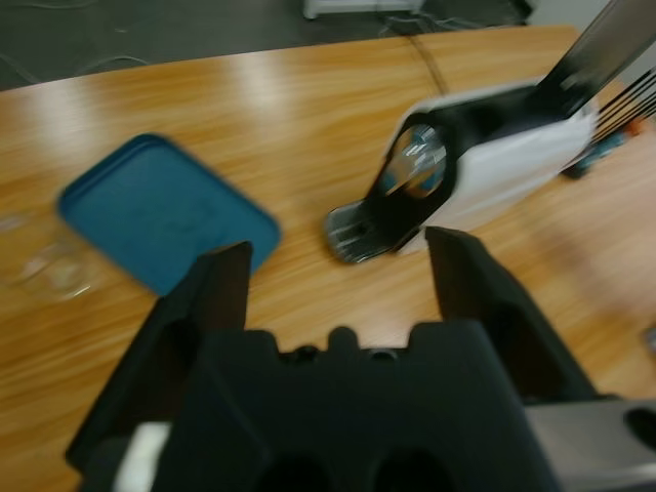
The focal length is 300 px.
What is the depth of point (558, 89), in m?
0.286
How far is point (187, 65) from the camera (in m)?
0.470
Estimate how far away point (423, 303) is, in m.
0.435
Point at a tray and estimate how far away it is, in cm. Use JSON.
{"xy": [165, 210], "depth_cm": 39.3}
